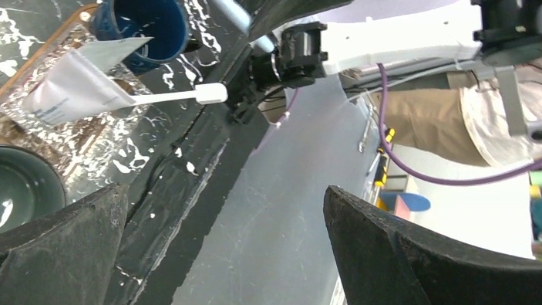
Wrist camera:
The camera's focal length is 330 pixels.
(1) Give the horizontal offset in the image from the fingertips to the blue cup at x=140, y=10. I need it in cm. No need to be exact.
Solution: Left by 10cm.
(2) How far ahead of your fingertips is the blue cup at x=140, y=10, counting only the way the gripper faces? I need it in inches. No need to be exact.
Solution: 11in.
